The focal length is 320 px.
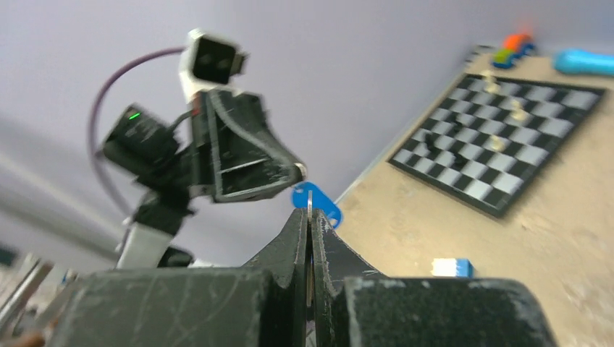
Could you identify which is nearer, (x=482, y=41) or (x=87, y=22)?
(x=87, y=22)

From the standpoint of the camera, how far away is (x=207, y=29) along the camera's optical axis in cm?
65.5

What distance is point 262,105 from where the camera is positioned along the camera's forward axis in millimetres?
292

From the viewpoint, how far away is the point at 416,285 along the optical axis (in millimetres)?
33

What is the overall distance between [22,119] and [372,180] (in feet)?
2.524

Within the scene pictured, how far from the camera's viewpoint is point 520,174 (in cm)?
57.4

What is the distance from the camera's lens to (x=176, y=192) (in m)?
0.365

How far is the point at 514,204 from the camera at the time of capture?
0.566 metres

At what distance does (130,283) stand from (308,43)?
30.46 inches

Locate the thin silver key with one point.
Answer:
(309, 196)

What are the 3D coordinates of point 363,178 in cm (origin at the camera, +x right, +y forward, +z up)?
(13.9, 85.7, -0.3)

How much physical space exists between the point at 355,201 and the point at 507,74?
0.485 meters

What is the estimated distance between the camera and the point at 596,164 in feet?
1.723

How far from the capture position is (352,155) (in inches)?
35.27

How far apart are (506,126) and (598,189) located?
205mm

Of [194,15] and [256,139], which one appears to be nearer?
[256,139]

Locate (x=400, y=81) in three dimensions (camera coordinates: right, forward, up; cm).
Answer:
(24.3, 86.7, 26.7)
